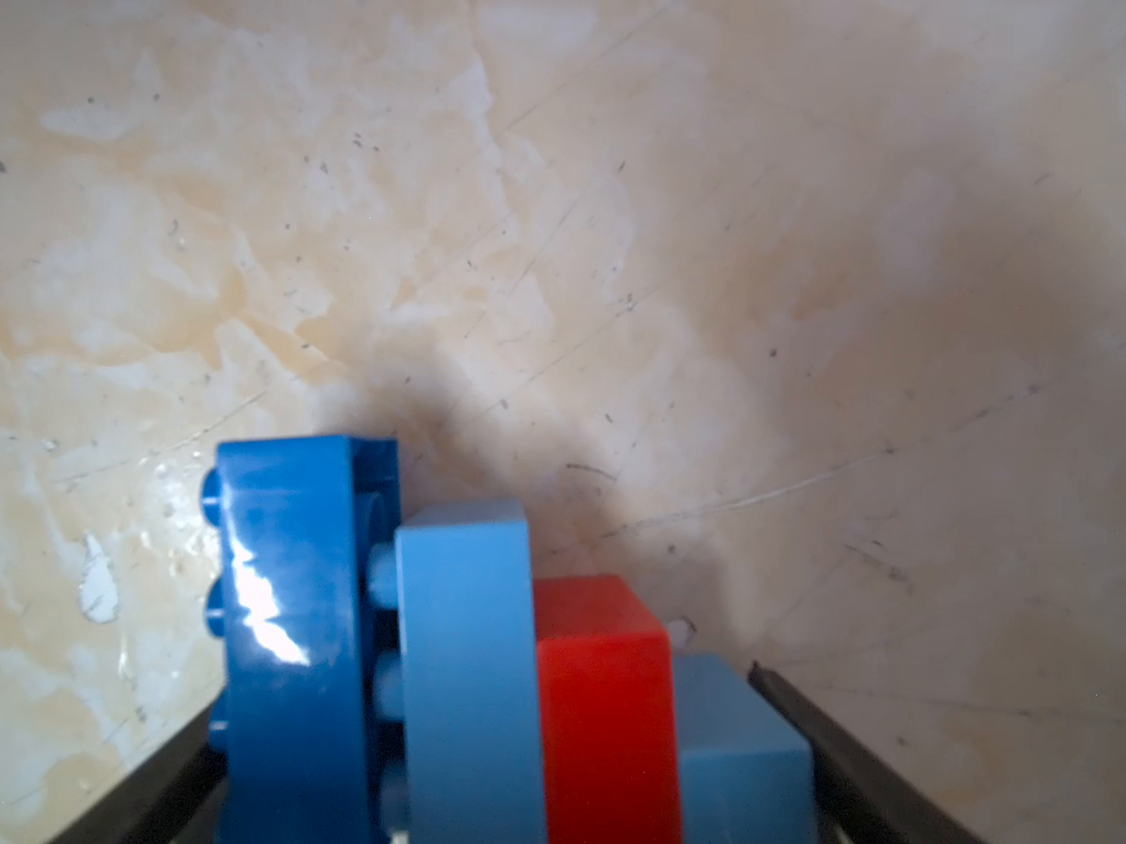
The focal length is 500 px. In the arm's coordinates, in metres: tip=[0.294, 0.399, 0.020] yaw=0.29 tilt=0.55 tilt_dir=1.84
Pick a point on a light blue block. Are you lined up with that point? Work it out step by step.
Light blue block: pixel (743, 756)
Going straight down, the gripper lands at: (502, 718)
Gap right in the image ~ 0.034 m
Gap up in the image ~ 0.006 m, after correcting for the viewing angle (in raw pixels, the point is below the landing spot)
Image right, in the arm's axes = (cos(yaw), sin(yaw)) = (cos(0.29), sin(0.29)) = (0.958, 0.286)
Image up, in the arm's axes = (-sin(yaw), cos(yaw)) = (-0.286, 0.958)
Move = gap right * image right + gap up * image up = 0.034 * (0.958, 0.286) + 0.006 * (-0.286, 0.958) = (0.031, 0.015) m
New position = tip + move = (0.294, 0.399) + (0.031, 0.015) = (0.325, 0.414) m
Distance to move = sqrt(0.031**2 + 0.015**2) = 0.034 m
Lined up (within 0.02 m)? 0.034 >= 0.02, so no
